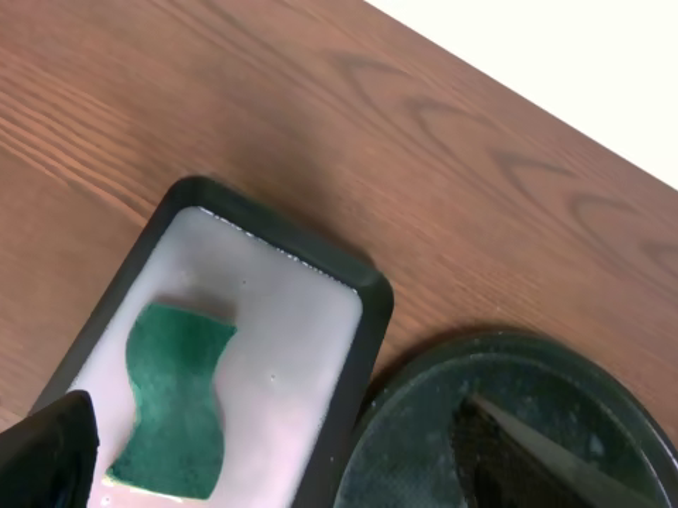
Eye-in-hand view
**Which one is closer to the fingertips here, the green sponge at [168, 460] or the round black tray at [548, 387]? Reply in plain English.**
Nearer: the green sponge

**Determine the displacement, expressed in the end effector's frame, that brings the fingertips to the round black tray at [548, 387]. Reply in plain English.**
Move 24.0 cm right, 20.7 cm down and 23.6 cm forward.

